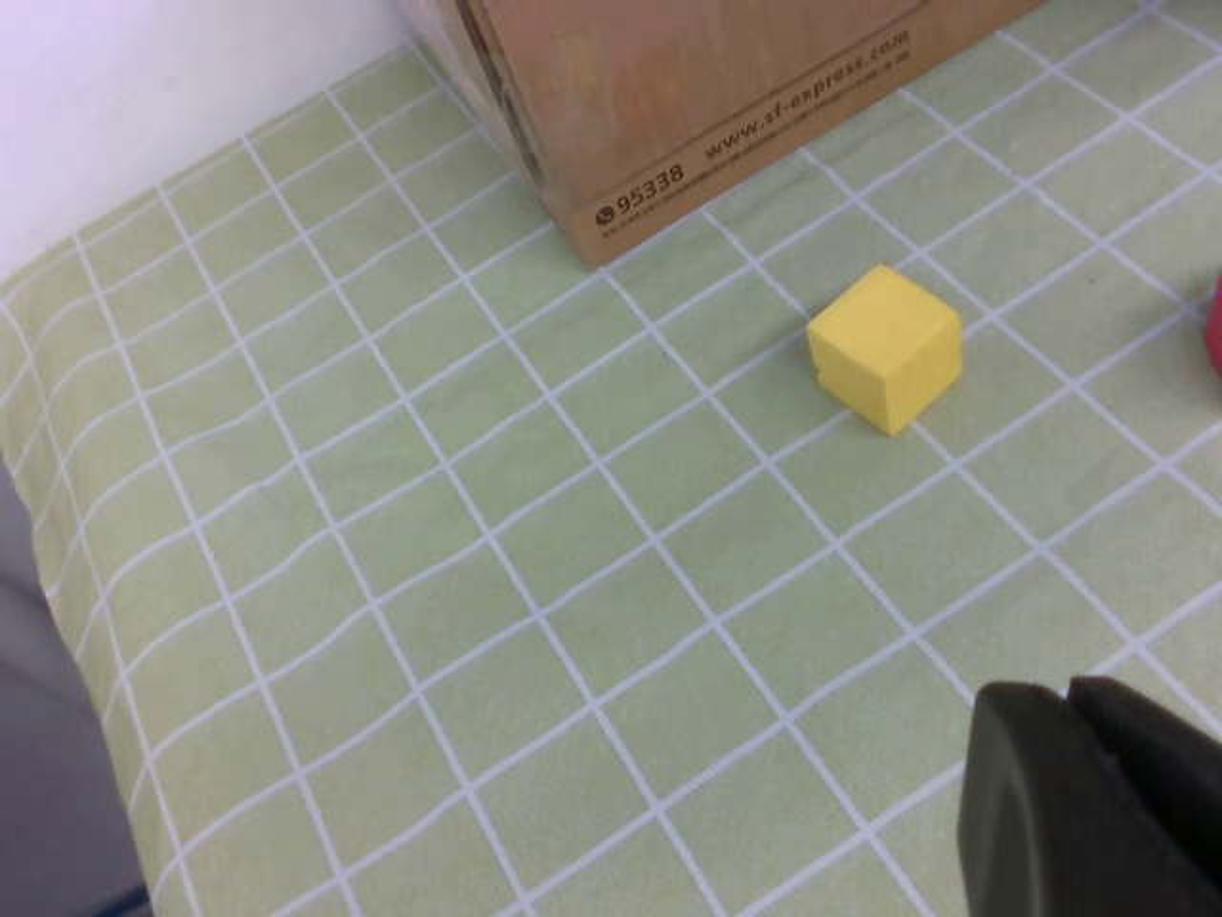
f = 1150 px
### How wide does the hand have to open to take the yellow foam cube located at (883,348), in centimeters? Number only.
4.8

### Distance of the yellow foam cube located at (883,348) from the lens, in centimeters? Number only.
38.0

